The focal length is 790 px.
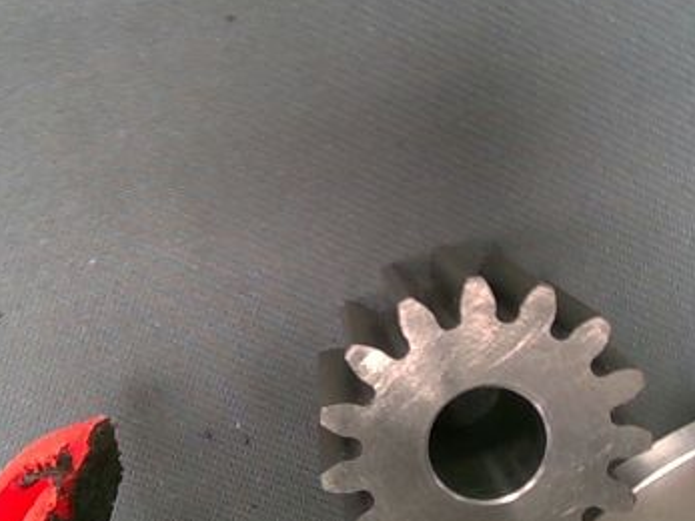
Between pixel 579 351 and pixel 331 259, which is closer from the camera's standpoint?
pixel 579 351

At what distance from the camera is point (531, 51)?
0.383ft

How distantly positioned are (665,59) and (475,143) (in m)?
0.032

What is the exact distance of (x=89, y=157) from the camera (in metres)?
0.116

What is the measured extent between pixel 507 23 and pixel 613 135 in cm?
2.4

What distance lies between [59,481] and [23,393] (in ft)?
0.146

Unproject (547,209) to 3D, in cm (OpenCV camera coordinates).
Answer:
(3.1, -0.8, 12.1)

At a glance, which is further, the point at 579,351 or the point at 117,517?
the point at 117,517

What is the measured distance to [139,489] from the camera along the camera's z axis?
0.125 m

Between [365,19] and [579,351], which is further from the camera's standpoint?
[365,19]

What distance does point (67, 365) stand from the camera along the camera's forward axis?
12.1 centimetres

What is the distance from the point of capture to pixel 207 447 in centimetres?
12.4

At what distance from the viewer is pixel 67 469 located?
8.4cm

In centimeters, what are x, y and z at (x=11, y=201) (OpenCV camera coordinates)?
(-5.0, -0.9, 11.6)

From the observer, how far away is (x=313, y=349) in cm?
12.2

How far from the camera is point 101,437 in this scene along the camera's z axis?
0.297ft

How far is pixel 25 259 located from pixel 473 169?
69 mm

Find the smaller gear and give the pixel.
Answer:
(485,437)
